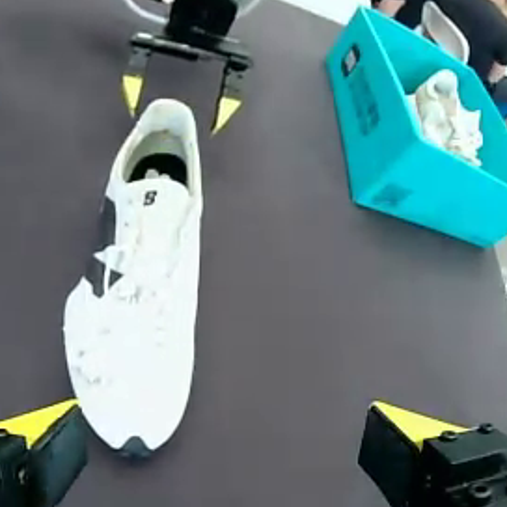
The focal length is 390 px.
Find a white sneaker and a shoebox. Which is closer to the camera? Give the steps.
White sneaker: at (131, 310), depth ≈ 27.8 cm
Shoebox: at (409, 179), depth ≈ 45.0 cm
Depths: 27.8 < 45.0
Answer: white sneaker
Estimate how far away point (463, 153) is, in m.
0.524
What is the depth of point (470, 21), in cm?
128.1
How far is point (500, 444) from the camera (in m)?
0.067
